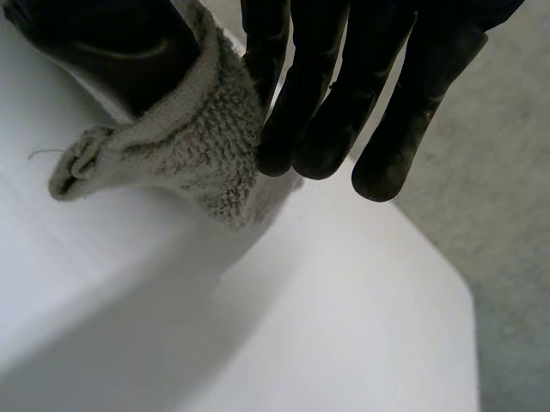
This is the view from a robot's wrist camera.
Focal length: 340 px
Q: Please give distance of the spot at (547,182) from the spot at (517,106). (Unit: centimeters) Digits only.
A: 13
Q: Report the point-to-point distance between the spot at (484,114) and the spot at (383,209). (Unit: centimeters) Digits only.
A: 22
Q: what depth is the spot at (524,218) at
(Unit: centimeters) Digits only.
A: 56
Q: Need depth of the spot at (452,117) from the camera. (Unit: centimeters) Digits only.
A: 57
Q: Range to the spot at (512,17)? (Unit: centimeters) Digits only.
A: 49
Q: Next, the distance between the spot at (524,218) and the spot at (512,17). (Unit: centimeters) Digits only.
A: 31
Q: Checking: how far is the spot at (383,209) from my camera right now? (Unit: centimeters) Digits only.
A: 61
